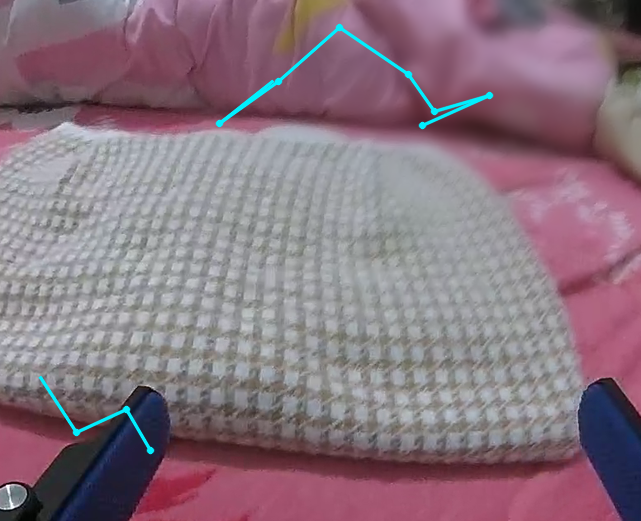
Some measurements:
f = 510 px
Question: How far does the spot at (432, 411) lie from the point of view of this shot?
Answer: 24.4 centimetres

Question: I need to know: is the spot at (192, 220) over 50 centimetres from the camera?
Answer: no

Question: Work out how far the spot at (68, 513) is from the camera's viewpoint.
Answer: 7.0 centimetres

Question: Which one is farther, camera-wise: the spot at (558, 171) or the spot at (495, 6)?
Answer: the spot at (495, 6)

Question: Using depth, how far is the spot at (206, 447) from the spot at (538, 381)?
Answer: 18.2 centimetres

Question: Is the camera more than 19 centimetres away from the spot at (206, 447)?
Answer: yes

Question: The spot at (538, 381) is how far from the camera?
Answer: 25.7 centimetres

